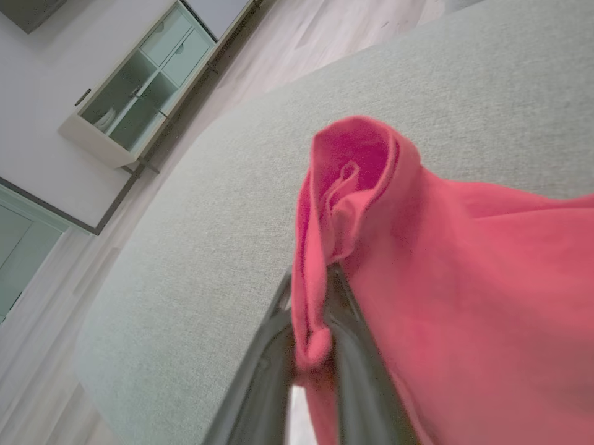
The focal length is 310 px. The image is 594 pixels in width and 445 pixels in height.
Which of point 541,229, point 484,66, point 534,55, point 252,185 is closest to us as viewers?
point 541,229

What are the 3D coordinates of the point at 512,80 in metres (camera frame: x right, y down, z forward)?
(0.131, -0.087, 0.184)

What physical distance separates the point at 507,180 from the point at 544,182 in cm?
1.6

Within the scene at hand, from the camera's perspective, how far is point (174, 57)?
6.664ft

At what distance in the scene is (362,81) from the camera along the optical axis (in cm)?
31.0

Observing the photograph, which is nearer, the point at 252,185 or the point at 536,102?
the point at 536,102

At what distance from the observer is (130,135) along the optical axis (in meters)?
2.03

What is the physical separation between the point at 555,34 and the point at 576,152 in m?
0.11

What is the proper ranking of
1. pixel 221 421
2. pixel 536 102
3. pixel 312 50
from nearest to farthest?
pixel 221 421 → pixel 536 102 → pixel 312 50

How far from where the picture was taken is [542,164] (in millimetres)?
142

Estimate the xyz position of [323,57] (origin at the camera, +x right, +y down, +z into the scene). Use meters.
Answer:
(0.121, -0.750, 1.439)

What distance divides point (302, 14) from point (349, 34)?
0.80 m

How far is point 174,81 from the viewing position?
2075 mm

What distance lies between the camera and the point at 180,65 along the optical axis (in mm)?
2067

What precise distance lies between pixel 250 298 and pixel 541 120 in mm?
212

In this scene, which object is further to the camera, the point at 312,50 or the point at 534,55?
the point at 312,50

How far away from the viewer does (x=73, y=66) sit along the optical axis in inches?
76.77

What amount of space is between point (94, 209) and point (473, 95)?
234.1 centimetres

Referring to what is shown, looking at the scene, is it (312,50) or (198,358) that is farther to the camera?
(312,50)

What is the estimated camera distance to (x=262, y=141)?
381 millimetres

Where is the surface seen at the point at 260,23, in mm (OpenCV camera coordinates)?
(-293, -1620, 2605)

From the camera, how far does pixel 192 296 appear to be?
0.29m
